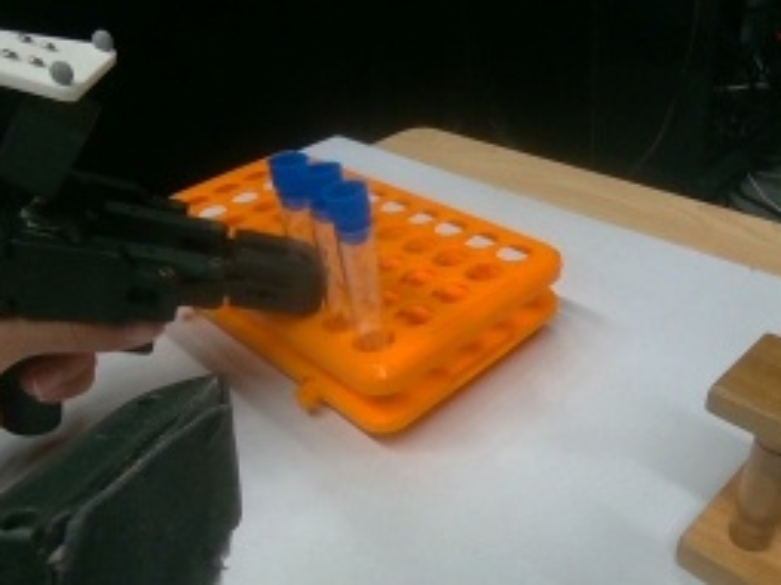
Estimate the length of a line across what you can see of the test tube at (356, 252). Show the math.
Actual size: about 6.8 cm
Edges: (342, 181), (376, 350)
Size in pixels = sqrt((376 - 342)^2 + (350 - 181)^2) = 172 px
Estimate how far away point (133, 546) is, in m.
0.07
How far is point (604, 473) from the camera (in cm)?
27.5
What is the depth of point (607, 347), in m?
0.34
